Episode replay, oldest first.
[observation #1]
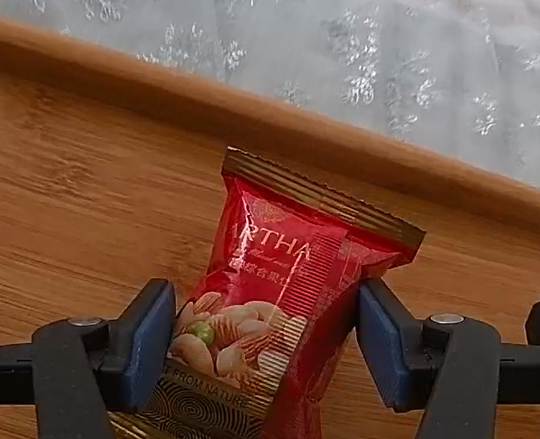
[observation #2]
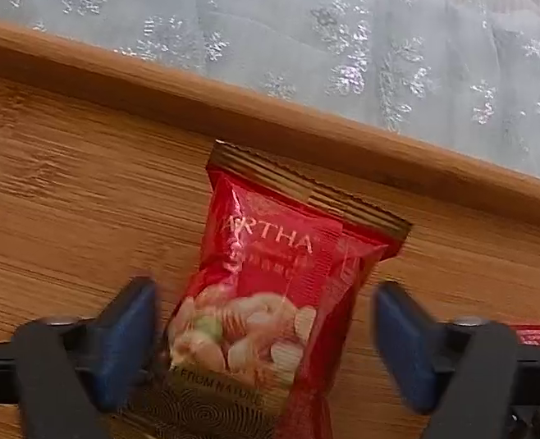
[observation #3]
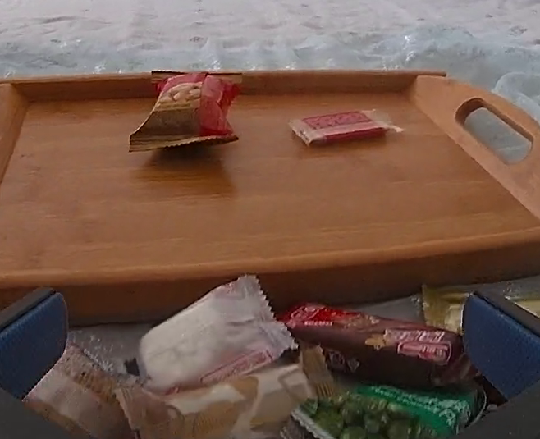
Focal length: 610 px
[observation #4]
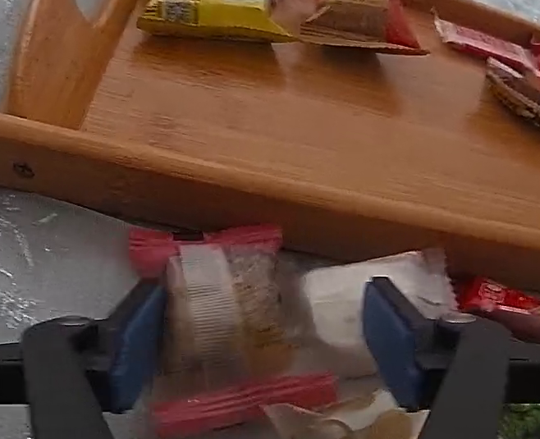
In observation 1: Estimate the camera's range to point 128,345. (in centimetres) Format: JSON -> {"result_cm": 10.7}
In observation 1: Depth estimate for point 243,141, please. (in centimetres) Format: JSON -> {"result_cm": 22.1}
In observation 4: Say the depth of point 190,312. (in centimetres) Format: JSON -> {"result_cm": 14.7}
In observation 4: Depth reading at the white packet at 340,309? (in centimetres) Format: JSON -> {"result_cm": 15.7}
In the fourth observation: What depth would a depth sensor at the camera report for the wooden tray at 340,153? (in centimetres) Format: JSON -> {"result_cm": 24.6}
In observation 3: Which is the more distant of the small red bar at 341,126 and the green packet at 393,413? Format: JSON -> {"result": "small red bar"}
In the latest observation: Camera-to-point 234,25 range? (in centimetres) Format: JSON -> {"result_cm": 27.6}
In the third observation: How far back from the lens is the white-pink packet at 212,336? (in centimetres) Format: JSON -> {"result_cm": 21.4}
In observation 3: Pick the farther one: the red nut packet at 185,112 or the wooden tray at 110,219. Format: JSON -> {"result": "red nut packet"}
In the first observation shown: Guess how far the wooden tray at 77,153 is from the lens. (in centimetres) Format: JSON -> {"result_cm": 19.9}
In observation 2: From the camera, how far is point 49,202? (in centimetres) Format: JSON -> {"result_cm": 18.0}
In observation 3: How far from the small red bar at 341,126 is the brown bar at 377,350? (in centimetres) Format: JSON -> {"result_cm": 22.1}
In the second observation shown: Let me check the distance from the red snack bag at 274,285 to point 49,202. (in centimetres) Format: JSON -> {"result_cm": 7.8}
